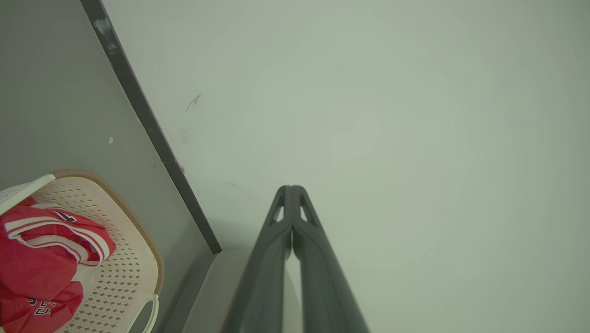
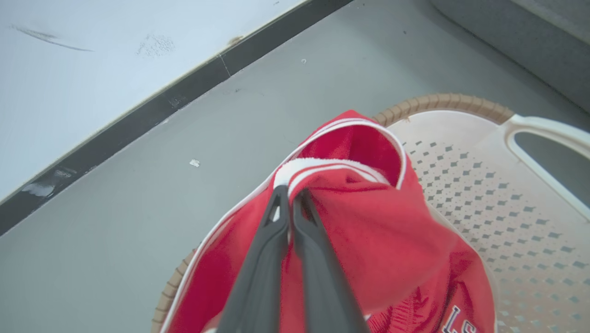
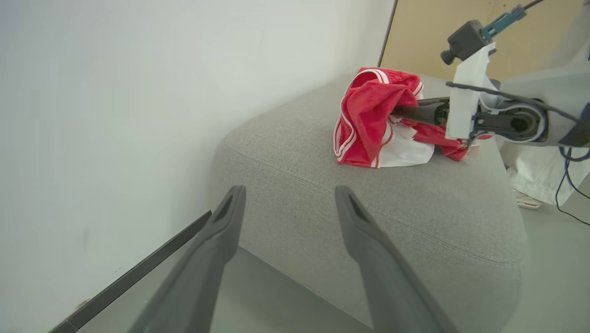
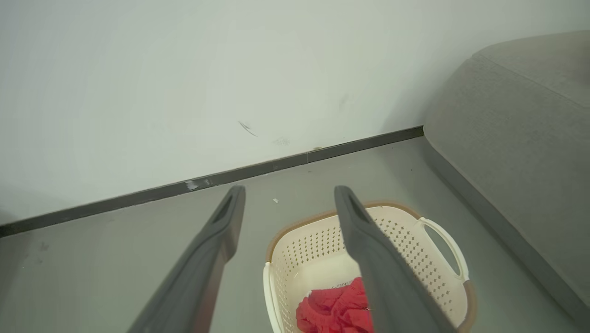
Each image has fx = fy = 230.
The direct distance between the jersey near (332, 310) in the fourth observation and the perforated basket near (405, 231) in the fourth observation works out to 197 mm.
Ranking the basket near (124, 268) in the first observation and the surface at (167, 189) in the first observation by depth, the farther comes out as the surface at (167, 189) in the first observation.
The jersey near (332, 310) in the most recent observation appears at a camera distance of 357 mm.
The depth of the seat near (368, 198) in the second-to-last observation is 315 mm.
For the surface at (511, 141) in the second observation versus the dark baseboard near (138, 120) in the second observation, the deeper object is the dark baseboard near (138, 120) in the second observation.
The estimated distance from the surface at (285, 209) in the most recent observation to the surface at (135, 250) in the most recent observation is 388 mm.
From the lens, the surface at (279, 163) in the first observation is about 620 mm away.
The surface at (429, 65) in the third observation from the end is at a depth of 356 mm.
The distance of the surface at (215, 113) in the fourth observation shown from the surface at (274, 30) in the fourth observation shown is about 216 mm.
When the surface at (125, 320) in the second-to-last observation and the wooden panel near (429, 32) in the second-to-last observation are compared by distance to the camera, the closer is the surface at (125, 320) in the second-to-last observation.
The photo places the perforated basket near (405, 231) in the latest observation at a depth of 424 mm.
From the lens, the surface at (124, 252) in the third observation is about 460 mm away.
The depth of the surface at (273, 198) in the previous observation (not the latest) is 361 mm.
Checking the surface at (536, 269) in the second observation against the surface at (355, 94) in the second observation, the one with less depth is the surface at (536, 269) in the second observation.
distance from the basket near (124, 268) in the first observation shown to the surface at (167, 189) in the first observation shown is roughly 281 mm
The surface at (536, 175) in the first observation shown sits 533 mm from the camera.
